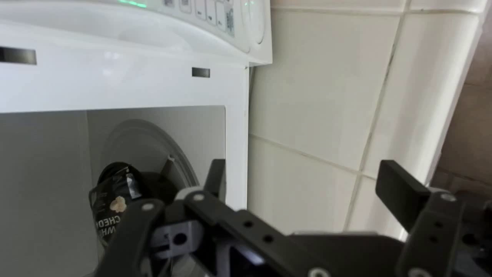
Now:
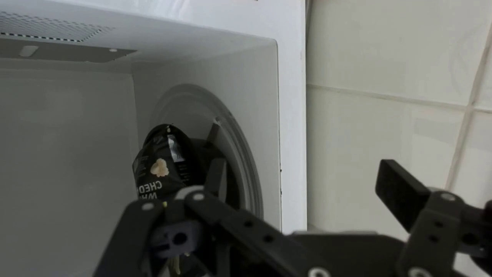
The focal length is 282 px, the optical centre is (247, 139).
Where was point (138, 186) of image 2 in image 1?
[97, 220]
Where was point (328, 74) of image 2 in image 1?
[266, 129]
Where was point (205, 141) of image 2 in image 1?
[158, 174]
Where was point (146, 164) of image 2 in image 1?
[105, 201]
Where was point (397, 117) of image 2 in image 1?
[314, 171]
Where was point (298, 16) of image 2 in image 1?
[243, 83]
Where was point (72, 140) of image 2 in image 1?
[18, 164]
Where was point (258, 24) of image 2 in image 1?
[210, 95]
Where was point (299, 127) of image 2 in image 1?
[241, 171]
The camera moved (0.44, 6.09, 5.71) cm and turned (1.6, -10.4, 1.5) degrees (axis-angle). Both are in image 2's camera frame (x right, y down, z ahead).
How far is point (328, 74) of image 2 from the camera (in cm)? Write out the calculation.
Same point in image 1: (266, 129)
Lens distortion: small
Without the rotation = (266, 129) rotated by (-1.6, 10.4, -1.5) degrees = (318, 136)
Shift in y = 136 − 74 = 62 px
Pixels from centre = 136 − 139 = -3 px
Depth = (focal length × move down − pixels from centre × move ahead) ÷ shift = (282 × 6.09 − (-3) × 5.71) ÷ 62 = (1717.38 − (-17.13)) ÷ 62 = 1734.51 ÷ 62 = 28.0 cm
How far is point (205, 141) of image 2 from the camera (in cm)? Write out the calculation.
Same point in image 1: (158, 174)
Lens distortion: small
Without the rotation = (158, 174) rotated by (-1.6, 10.4, -1.5) degrees = (213, 182)
Shift in y = 182 − 141 = 41 px
Pixels from centre = 182 − 139 = 43 px
Depth = (focal length × move down − pixels from centre × move ahead) ÷ shift = (282 × 6.09 − 43 × 5.71) ÷ 41 = (1717.38 − 245.53) ÷ 41 = 1471.85 ÷ 41 = 35.9 cm
